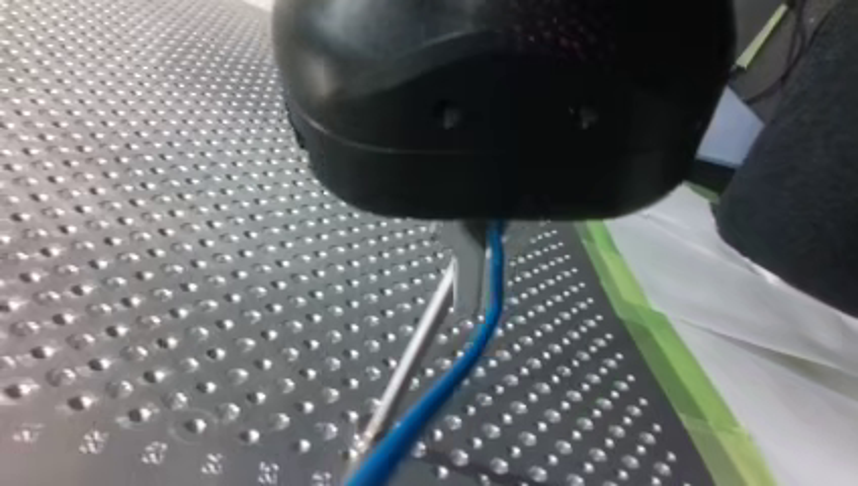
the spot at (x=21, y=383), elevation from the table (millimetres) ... 0
